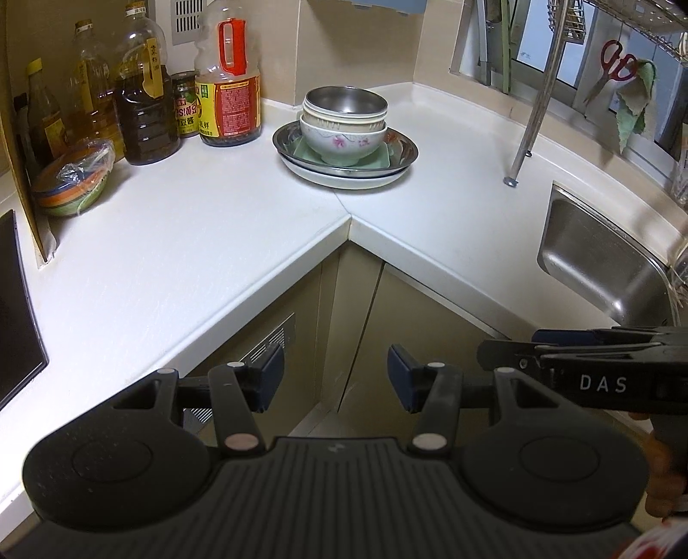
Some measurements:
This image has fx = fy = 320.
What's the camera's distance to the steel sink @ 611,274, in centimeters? 59.2 cm
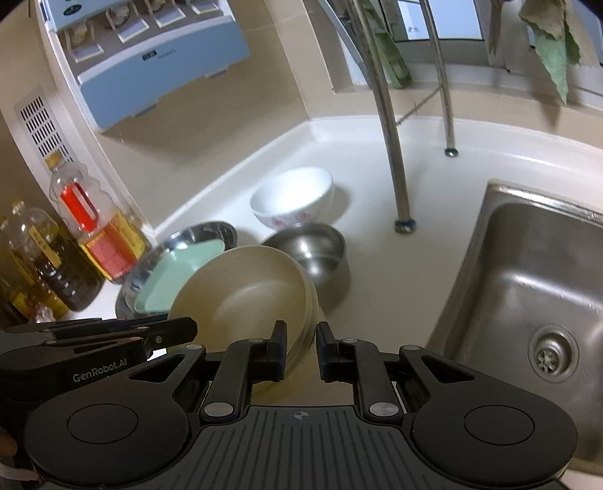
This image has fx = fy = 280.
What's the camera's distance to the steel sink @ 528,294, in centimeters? 40.0 cm
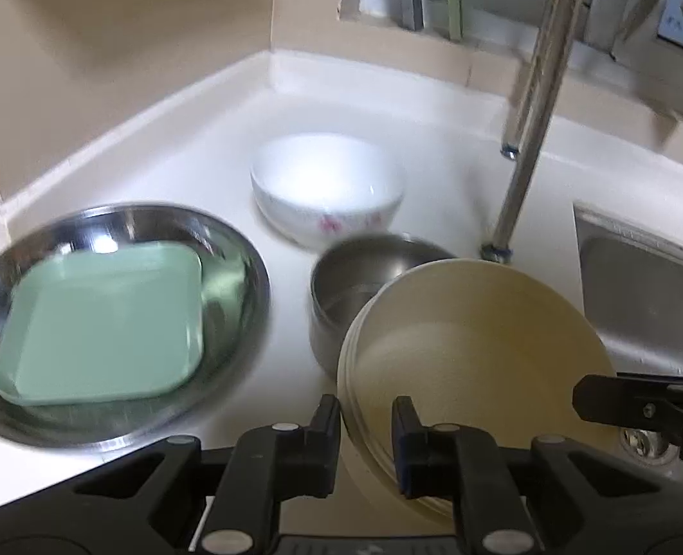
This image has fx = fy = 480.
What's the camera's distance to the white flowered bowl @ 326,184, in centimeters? 41.3 cm
